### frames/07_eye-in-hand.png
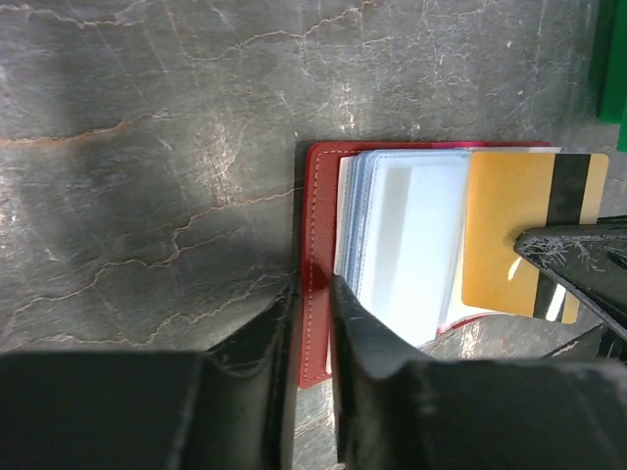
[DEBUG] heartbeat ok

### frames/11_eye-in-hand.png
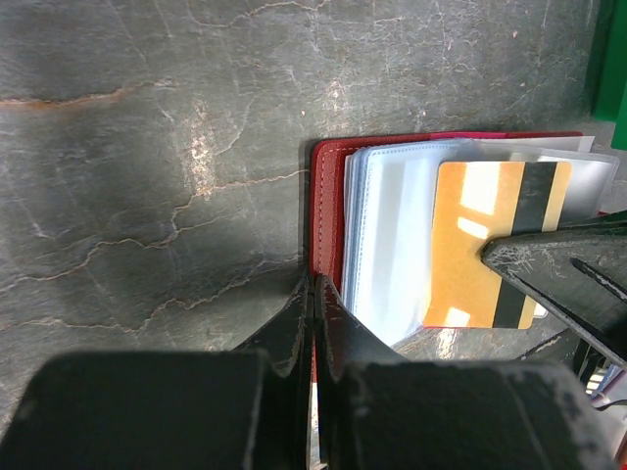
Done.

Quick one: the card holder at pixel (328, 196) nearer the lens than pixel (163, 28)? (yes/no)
No.

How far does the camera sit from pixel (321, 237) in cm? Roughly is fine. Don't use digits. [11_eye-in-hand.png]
Fifteen centimetres.

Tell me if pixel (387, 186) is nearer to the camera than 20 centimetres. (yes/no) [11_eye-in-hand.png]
Yes.

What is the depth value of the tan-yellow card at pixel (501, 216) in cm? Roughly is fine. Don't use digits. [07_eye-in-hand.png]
Eighteen centimetres.

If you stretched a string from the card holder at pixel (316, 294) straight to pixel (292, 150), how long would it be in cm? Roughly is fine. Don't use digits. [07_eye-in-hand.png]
Six centimetres.

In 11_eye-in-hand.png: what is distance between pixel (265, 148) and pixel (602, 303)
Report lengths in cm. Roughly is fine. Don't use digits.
Sixteen centimetres.

